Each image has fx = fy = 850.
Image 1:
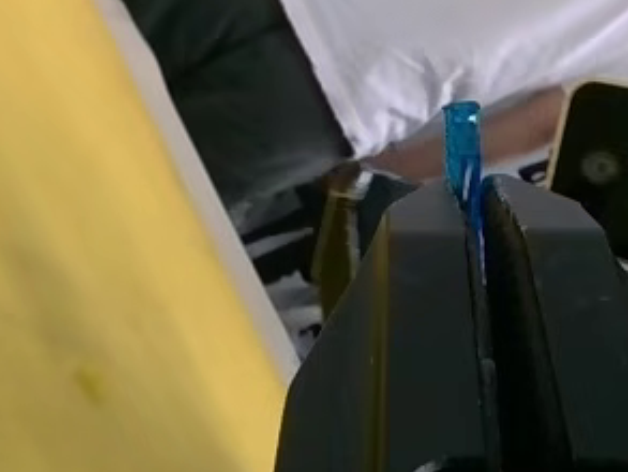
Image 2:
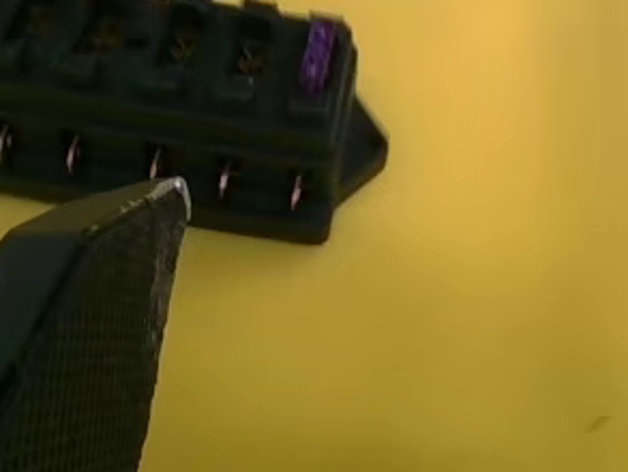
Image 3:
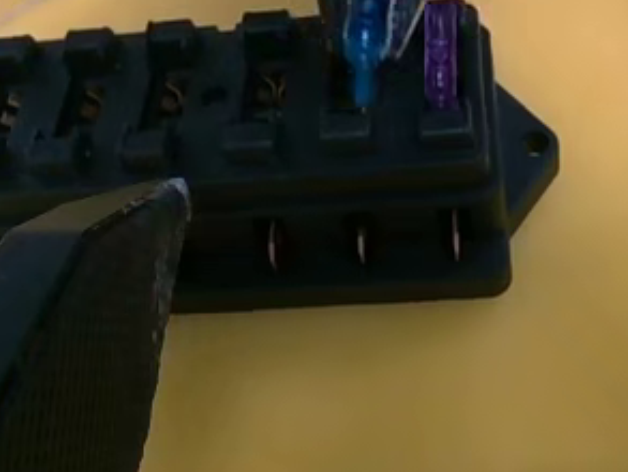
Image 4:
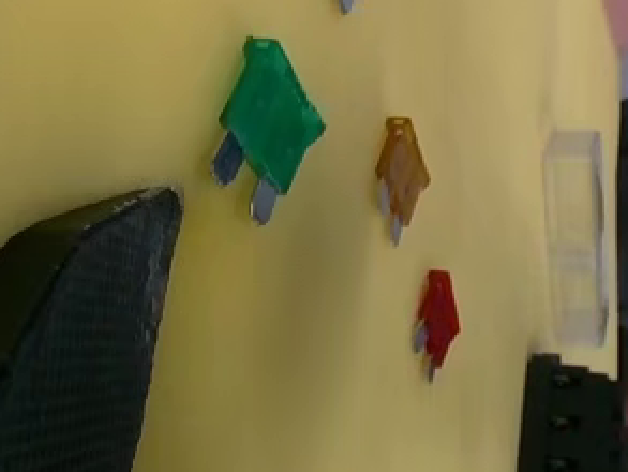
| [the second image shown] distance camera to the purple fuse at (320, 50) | 0.167 metres. |
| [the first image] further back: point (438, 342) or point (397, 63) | Point (397, 63). |
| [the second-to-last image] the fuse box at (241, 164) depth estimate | 0.131 metres. |
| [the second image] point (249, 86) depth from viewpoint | 0.165 metres. |
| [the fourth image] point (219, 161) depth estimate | 0.105 metres. |
